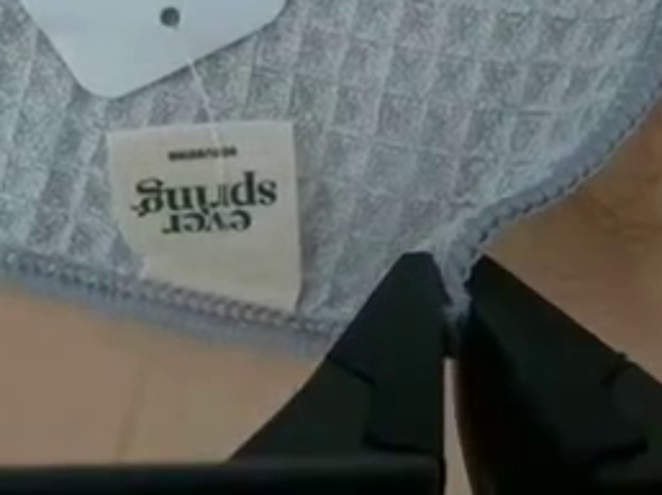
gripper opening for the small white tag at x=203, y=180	1.1 inches
